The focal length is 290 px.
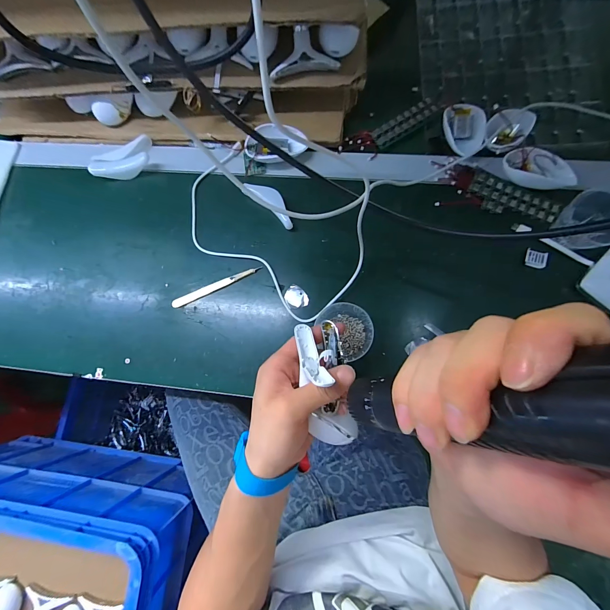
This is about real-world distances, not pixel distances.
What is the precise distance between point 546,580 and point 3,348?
667 mm

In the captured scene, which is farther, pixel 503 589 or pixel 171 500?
pixel 171 500

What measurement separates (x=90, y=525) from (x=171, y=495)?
0.155 metres

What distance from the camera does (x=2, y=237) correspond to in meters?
0.440

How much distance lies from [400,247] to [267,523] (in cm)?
34.8

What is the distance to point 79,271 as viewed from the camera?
41.6 centimetres

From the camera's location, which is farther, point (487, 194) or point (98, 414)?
point (98, 414)

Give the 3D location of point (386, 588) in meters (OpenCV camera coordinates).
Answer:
(0.093, 0.323, 0.335)

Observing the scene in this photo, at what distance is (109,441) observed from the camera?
35.31 inches

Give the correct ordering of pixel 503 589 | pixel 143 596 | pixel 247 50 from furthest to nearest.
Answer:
1. pixel 143 596
2. pixel 247 50
3. pixel 503 589

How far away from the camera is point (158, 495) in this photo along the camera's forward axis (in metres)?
0.571

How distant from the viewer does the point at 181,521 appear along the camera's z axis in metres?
0.535

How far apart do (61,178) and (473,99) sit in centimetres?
62.2

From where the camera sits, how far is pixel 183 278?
1.314 ft

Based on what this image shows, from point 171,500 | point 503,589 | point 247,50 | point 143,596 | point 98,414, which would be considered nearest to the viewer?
point 503,589

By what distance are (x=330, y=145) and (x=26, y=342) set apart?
50.6 centimetres

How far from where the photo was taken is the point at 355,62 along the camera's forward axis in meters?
0.369

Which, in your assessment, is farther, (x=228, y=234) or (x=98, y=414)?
(x=98, y=414)

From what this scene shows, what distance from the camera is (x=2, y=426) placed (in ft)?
2.817

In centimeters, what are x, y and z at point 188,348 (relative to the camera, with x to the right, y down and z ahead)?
(-15.2, 5.7, 38.4)

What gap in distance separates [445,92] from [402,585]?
63.9 centimetres

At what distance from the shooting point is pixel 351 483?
44.1 cm

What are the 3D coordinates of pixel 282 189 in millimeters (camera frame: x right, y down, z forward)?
(-30, -156, 398)
